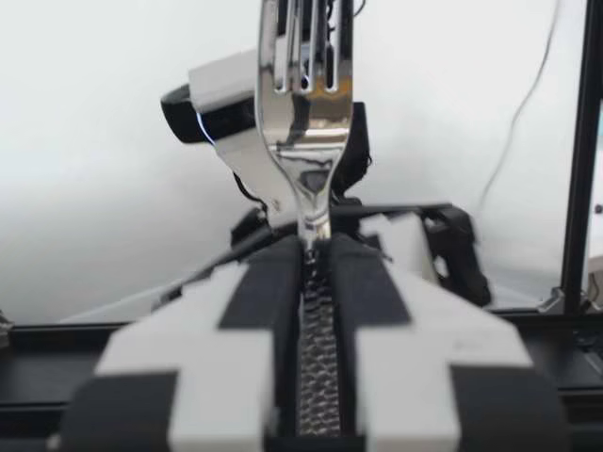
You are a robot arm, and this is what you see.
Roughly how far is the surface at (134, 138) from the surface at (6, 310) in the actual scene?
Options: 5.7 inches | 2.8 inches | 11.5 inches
11.5 inches
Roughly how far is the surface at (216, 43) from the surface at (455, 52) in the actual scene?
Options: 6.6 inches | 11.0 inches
11.0 inches
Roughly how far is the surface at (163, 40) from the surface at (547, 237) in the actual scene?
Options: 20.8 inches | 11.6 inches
20.8 inches
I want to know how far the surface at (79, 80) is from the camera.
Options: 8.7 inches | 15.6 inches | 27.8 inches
27.8 inches
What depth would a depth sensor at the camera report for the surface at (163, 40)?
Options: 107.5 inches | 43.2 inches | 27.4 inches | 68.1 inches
27.4 inches
